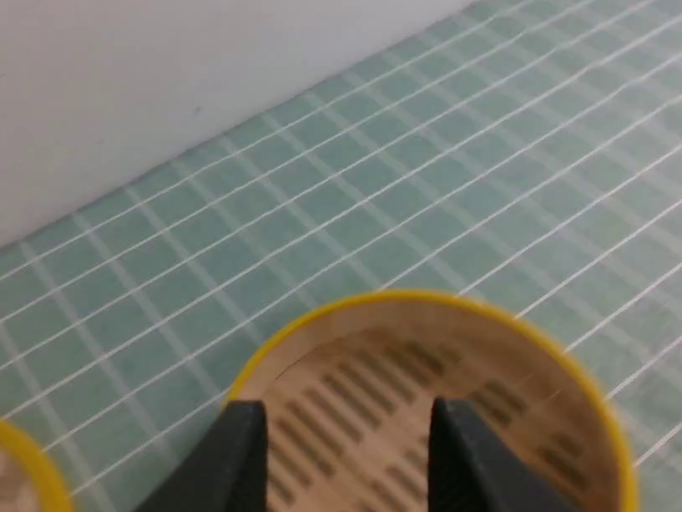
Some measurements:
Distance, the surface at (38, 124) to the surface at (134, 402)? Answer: About 8.8 inches apart.
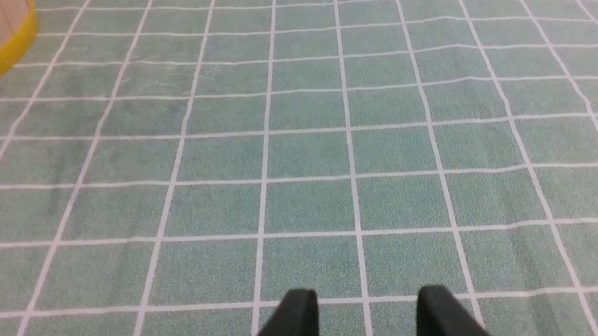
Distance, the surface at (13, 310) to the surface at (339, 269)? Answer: About 5.5 inches apart.
